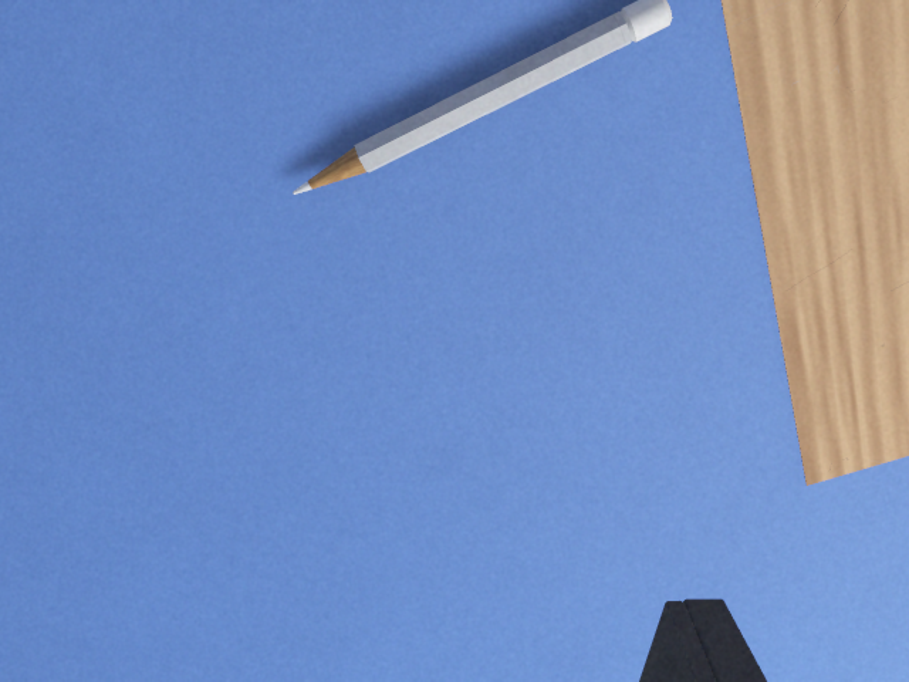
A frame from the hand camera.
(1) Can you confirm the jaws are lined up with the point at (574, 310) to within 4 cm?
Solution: no
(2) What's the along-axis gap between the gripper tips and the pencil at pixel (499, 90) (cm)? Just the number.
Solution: 14.5
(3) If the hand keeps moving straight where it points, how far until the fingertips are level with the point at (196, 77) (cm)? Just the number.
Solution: 15.2
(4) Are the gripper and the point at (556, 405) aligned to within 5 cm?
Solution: no
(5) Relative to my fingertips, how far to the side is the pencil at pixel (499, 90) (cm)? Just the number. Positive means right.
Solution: 5.0
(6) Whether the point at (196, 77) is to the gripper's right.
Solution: no
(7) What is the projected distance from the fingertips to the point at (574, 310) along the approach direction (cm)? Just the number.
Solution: 15.5
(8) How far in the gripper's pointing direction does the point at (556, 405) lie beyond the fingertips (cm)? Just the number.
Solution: 15.6
